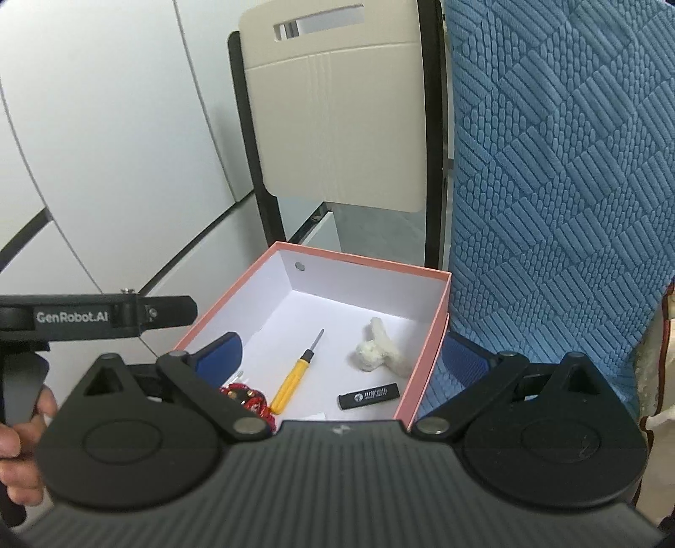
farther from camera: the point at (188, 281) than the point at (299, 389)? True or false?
true

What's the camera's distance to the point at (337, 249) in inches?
42.2 inches

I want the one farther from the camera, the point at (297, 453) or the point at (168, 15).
the point at (168, 15)

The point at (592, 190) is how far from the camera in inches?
10.6 inches

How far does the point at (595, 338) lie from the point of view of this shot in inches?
13.9 inches

